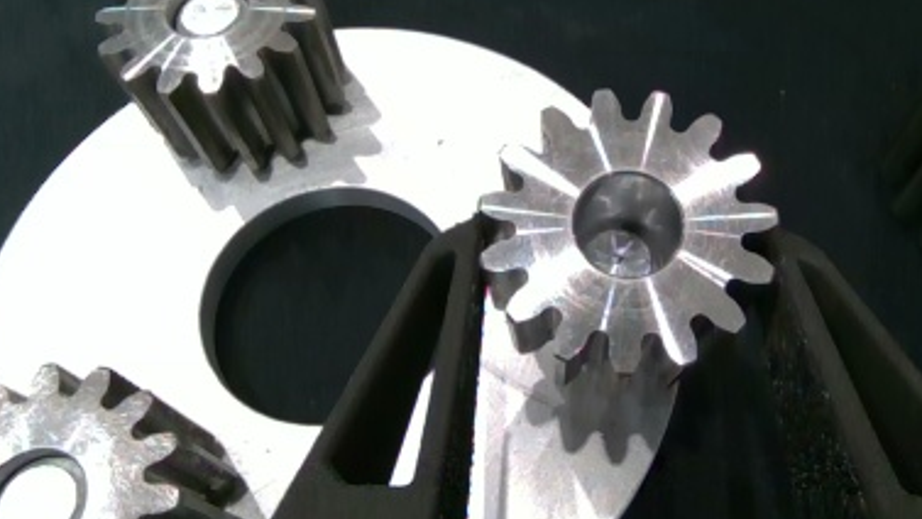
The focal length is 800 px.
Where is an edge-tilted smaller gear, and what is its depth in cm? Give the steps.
Pixel: (615, 260)
Edge pixels: (506, 226), (741, 237)
Apparent span = √((741 - 506)² + (237 - 226)²) = 235 px
Real span ≈ 3.3 cm
Depth = focal length · real span / apparent span = 800 · 3.3 / 235 = 11.2 cm
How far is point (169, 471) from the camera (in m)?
0.114
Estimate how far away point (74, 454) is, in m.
0.111
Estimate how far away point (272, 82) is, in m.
0.139
